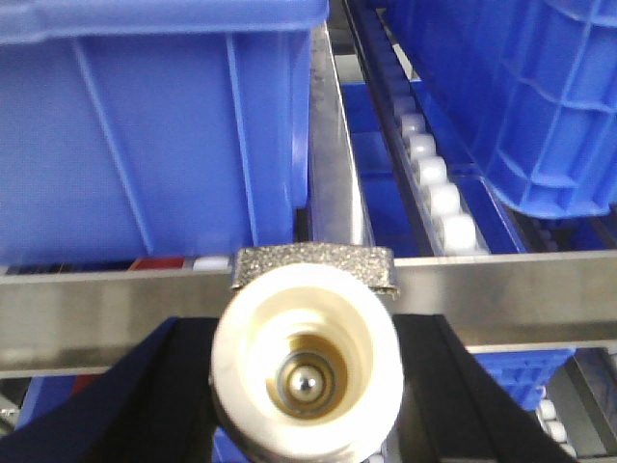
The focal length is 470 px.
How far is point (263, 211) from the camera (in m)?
0.275
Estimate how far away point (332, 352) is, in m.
0.094
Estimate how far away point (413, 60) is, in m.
0.512
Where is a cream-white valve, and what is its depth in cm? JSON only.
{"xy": [307, 289], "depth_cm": 9.4}
